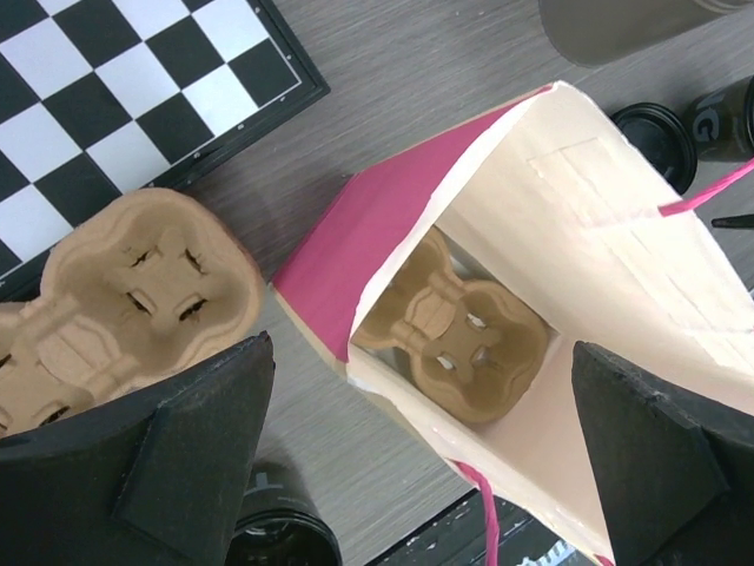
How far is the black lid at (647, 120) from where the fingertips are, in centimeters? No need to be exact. It measures 41 cm.
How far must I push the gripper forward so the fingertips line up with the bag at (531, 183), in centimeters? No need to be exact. Around 10 cm forward.
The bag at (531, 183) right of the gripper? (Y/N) Y
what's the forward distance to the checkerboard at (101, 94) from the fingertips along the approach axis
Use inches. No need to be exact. 9 in or so.
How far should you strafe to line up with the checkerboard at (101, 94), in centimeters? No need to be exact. 21 cm left, more or less.
